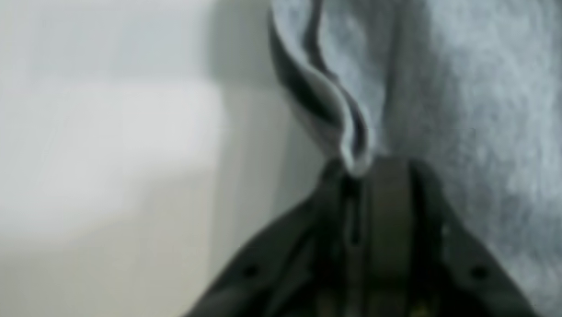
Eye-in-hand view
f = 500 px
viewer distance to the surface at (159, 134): 15.3 centimeters
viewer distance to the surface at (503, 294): 7.3 centimeters
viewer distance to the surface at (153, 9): 16.9 centimeters
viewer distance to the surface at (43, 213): 15.2 centimeters
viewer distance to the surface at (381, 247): 9.0 centimeters
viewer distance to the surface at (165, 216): 14.3 centimeters
